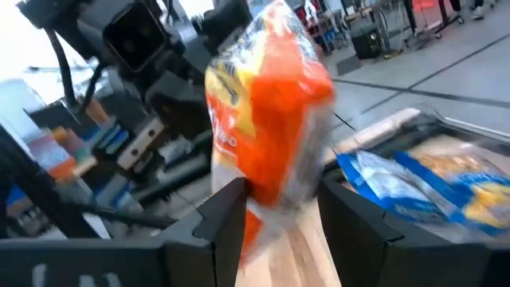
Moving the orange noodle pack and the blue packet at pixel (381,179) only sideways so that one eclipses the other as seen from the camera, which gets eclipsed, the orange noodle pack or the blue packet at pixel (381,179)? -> the blue packet
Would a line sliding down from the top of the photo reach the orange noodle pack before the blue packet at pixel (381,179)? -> yes
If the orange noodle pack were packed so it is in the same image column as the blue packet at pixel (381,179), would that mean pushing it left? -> no
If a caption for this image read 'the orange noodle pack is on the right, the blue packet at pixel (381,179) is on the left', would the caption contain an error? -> yes
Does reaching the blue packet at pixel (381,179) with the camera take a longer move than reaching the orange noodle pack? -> yes
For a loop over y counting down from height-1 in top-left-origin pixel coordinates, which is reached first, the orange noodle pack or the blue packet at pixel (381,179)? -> the blue packet
